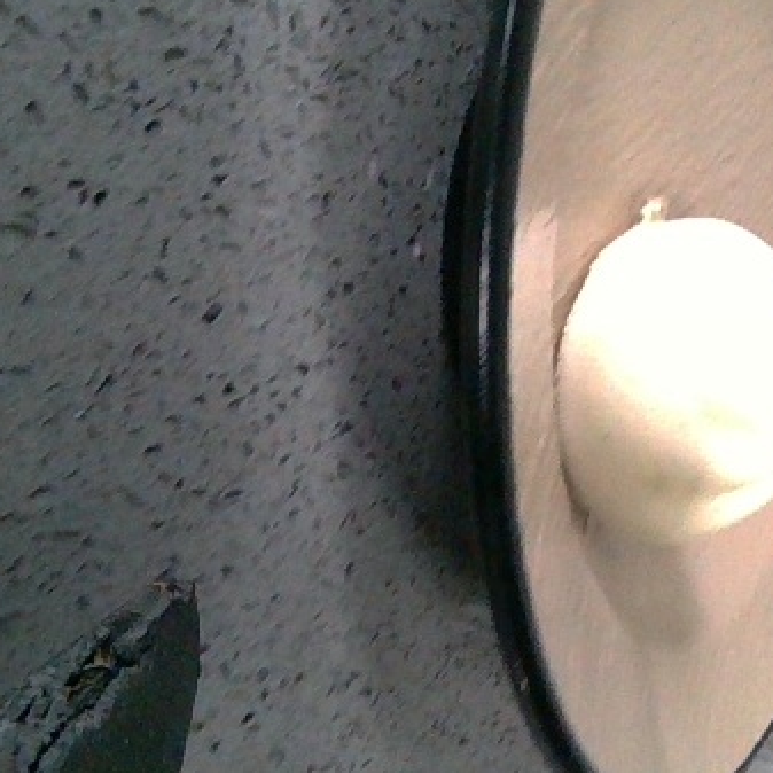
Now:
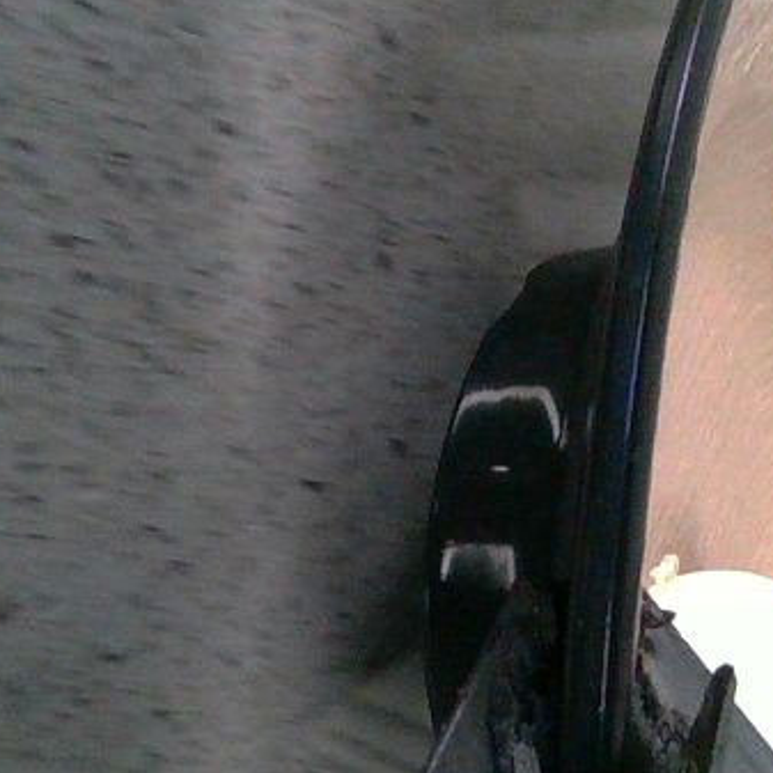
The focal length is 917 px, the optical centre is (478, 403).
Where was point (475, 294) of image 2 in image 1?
hidden
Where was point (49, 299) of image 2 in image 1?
[210, 21]
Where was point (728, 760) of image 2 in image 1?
on the gripper
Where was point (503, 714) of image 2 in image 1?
on the gripper
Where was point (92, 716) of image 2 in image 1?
[288, 418]
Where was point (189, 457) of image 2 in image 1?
[339, 184]
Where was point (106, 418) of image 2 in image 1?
[269, 140]
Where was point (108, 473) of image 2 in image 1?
[276, 193]
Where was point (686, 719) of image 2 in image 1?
on the gripper
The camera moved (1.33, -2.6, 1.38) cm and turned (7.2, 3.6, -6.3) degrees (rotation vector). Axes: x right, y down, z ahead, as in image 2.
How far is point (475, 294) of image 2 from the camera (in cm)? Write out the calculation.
Same point in image 1: hidden, so can't triangulate
Depth by eye ≈ 18.3 cm
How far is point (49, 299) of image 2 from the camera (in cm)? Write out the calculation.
Same point in image 1: (210, 21)
Lens distortion: small
Without the rotation = (210, 21) rotated by (-7.2, -3.6, 6.3) degrees = (197, 115)
Parallax in y = 115 − 299 = -184 px
Pixels from centre = 115 − 403 = -288 px
Depth = (focal length × move down − pixels from centre × move ahead) / parallax = (917 × (-2.6) − (-288) × 1.38) / (-184) = (-2384.2 − (-397.44)) / (-184) = -1986.76 / (-184) = 10.8 cm
